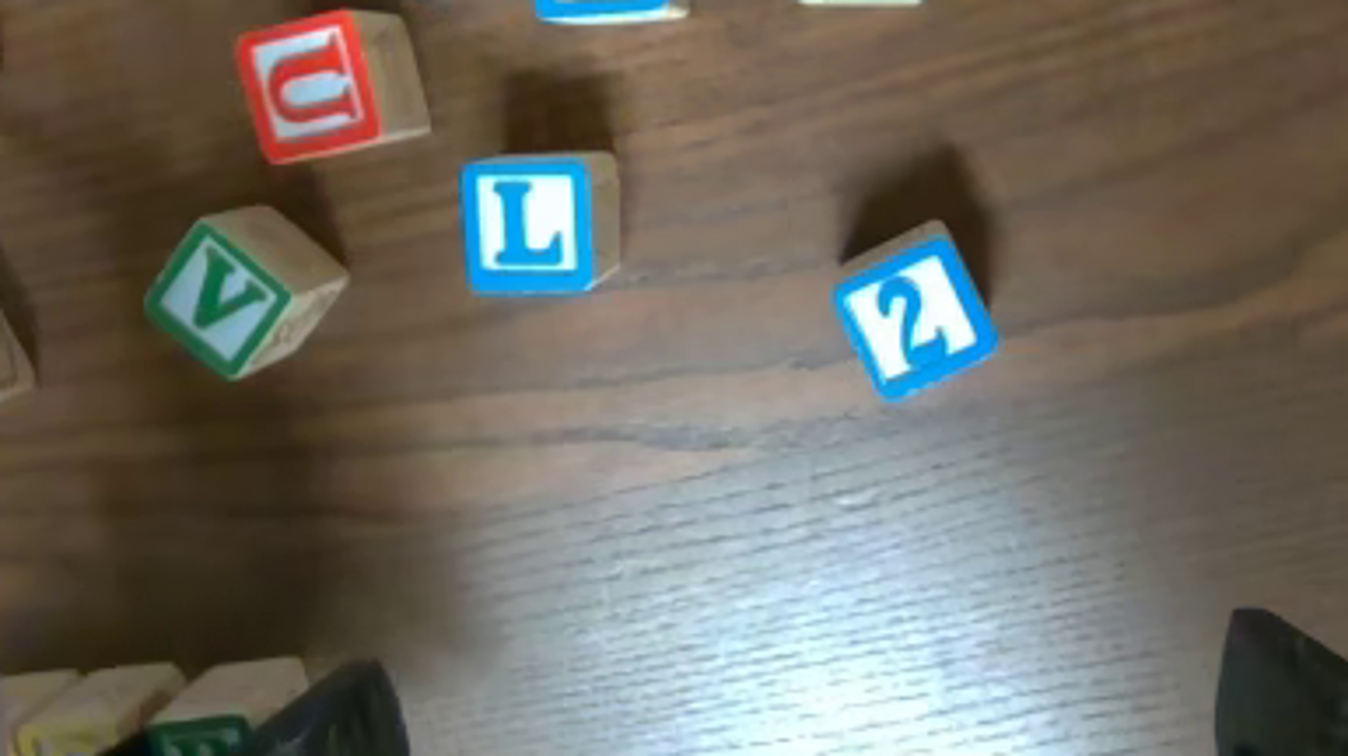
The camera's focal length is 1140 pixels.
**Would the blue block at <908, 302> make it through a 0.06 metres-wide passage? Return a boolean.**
True

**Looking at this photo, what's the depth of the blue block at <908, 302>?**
0.258 metres

